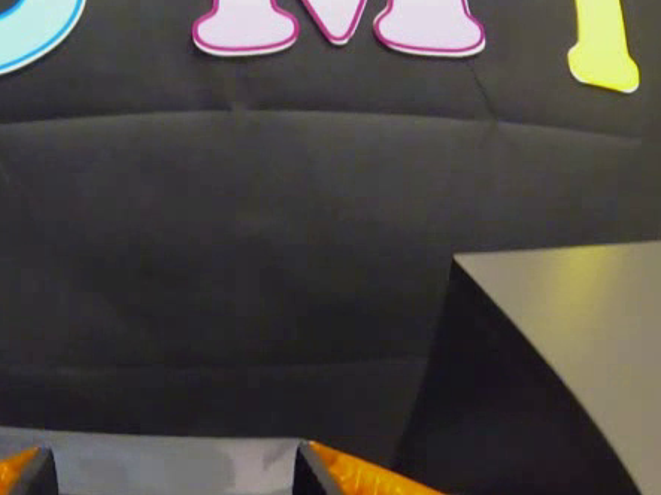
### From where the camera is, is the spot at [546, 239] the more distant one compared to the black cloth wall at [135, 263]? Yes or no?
Yes.

